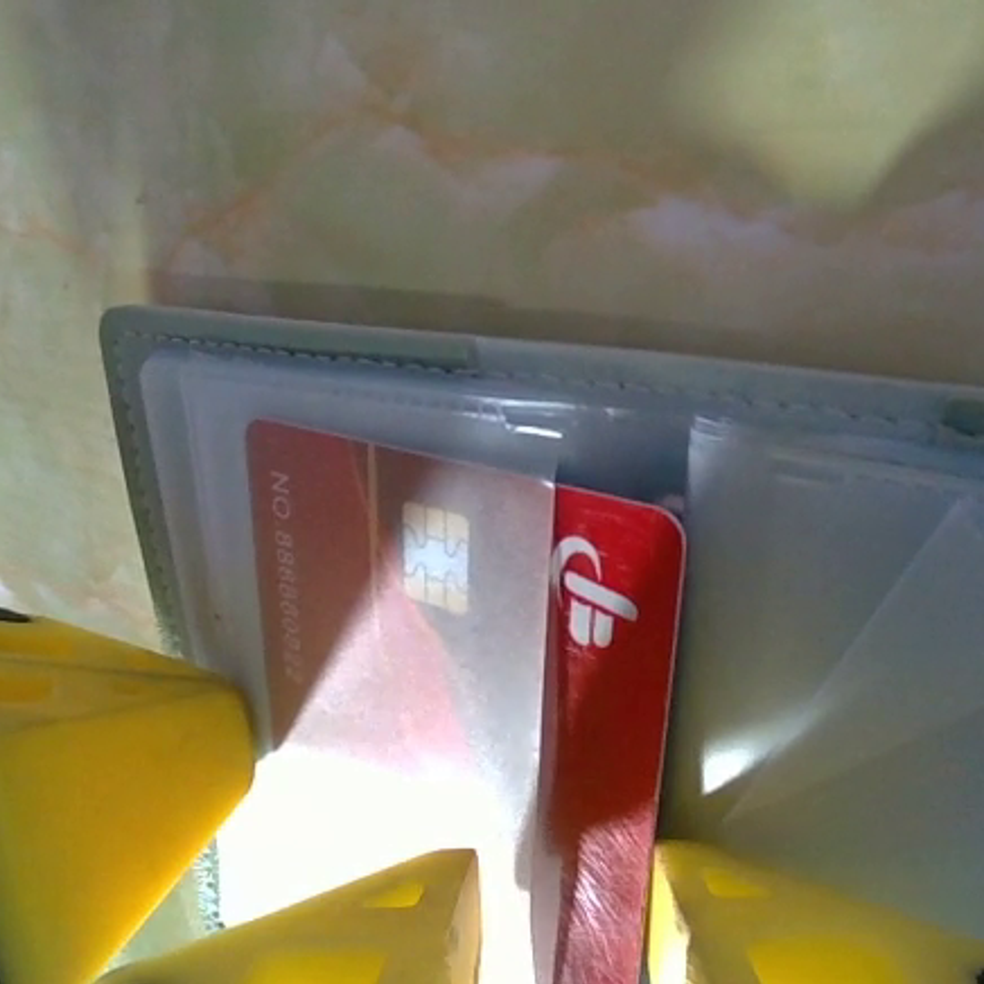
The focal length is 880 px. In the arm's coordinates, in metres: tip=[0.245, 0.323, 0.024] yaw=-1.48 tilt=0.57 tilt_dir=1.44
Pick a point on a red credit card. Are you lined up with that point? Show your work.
Red credit card: pixel (615, 678)
Where the gripper would land: (578, 871)
Offset right in the picture ≈ 0.004 m
Offset up in the picture ≈ 0.024 m
Picture right, in the arm's axes = (cos(yaw), sin(yaw)) = (cos(-1.48), sin(-1.48)) = (0.091, -0.996)
Picture up, in the arm's axes = (-sin(yaw), cos(yaw)) = (0.996, 0.091)
Move = offset right × picture right + offset up × picture up = 0.004 × (0.091, -0.996) + 0.024 × (0.996, 0.091) = (0.024, -0.002) m
Goal = tip + move = (0.245, 0.323) + (0.024, -0.002) = (0.269, 0.321) m
Distance to move = √(0.024² + (-0.002)²) = 0.024 m
Lined up (within 0.02 m)? 0.024 ≥ 0.02, so no
